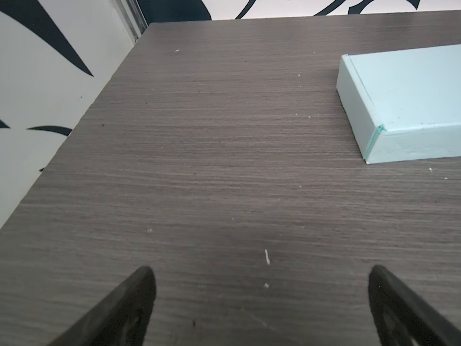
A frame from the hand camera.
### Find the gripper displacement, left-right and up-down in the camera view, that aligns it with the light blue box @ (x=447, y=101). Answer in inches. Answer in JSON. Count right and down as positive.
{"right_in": 6.4, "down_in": -1.6}

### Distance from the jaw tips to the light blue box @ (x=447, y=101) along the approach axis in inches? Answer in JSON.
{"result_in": 4.8}

